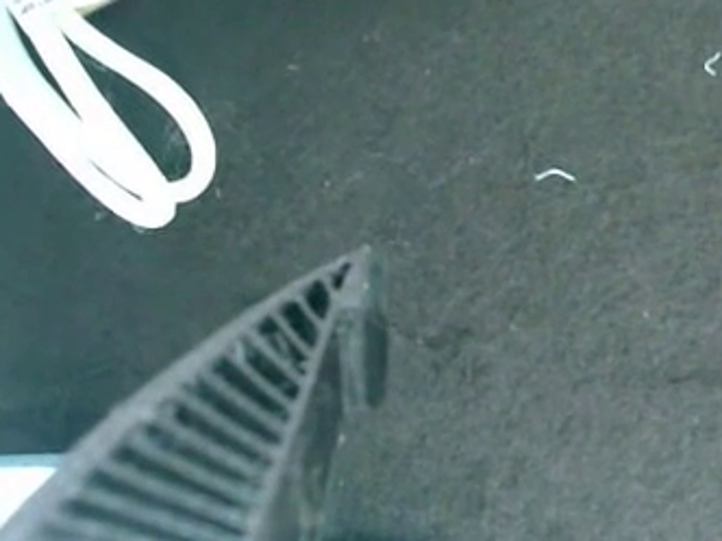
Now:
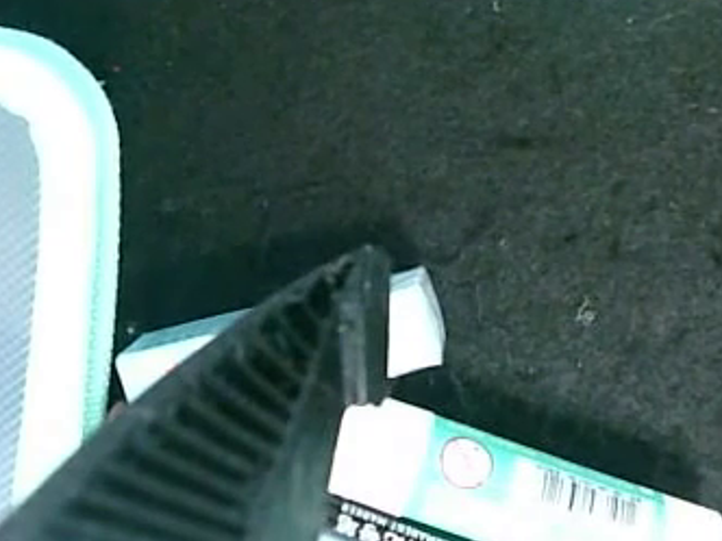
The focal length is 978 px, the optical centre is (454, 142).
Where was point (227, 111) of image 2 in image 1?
[14, 321]
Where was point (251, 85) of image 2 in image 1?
[31, 295]
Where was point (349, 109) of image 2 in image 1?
[113, 299]
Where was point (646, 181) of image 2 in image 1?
hidden
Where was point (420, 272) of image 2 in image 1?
hidden
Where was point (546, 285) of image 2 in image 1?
hidden
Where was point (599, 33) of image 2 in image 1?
[305, 199]
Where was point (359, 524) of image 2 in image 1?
out of view
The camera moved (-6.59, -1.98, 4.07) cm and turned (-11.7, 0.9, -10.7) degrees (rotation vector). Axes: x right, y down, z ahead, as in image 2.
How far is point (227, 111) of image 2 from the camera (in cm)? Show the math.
In image 1: (14, 321)
Lens distortion: small
Corrected for the turn = (14, 321) rotated by (11.7, -0.9, 10.7) degrees = (-8, 35)
Disparity in x = -8 - 227 = -235 px
Pixels from centre = -8 - 454 = -462 px
Depth = (focal length * move right - pixels from centre * move ahead) / disparity = (978 * (-6.59) - (-462) * 4.07) / (-235) = (-6445.02 - (-1880.34)) / (-235) = -4564.68 / (-235) = 19.4 cm
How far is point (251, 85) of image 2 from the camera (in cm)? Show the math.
In image 1: (31, 295)
Lens distortion: small
Corrected for the turn = (31, 295) rotated by (11.7, -0.9, 10.7) degrees = (11, 13)
Disparity in x = 11 - 251 = -240 px
Pixels from centre = 11 - 454 = -443 px
Depth = (focal length * move right - pixels from centre * move ahead) / disparity = (978 * (-6.59) - (-443) * 4.07) / (-240) = (-6445.02 - (-1803.01)) / (-240) = -4642.01 / (-240) = 19.3 cm
